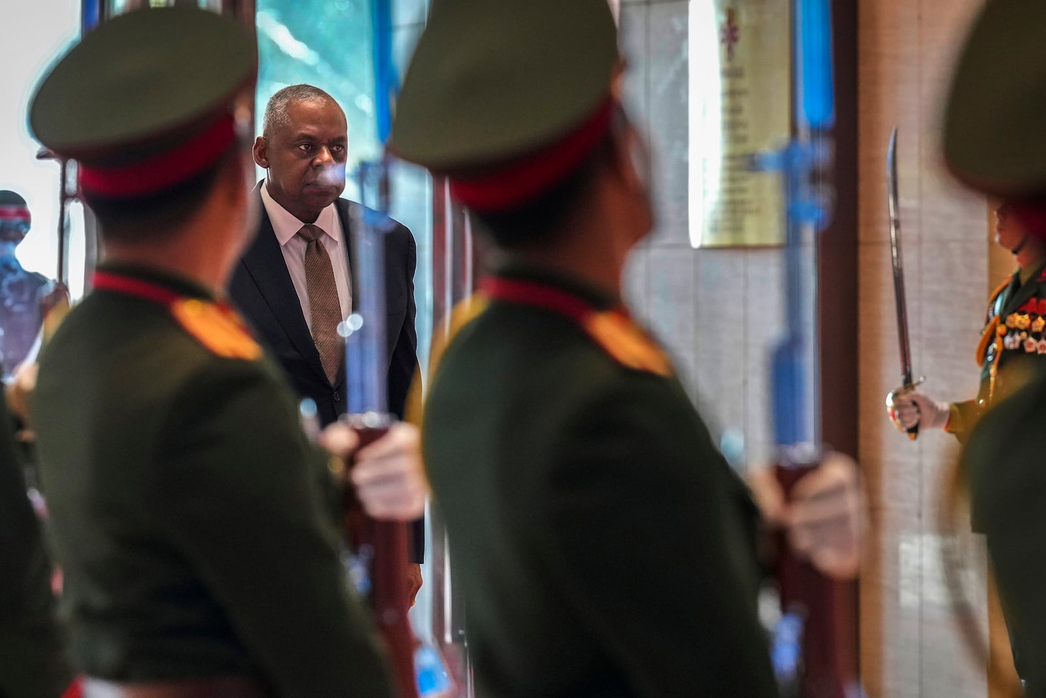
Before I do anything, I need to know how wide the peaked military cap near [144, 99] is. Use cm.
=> Around 30.0cm across.
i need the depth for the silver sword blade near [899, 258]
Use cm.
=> I'd estimate 405.5cm.
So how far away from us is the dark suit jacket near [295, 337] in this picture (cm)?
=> Roughly 401.2cm from the viewpoint.
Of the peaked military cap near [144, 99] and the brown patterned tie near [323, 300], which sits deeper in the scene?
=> The brown patterned tie is the more distant one.
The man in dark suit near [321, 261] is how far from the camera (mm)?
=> Estimated at 4101mm.
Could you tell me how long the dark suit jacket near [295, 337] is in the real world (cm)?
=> My estimate is 76.9cm.
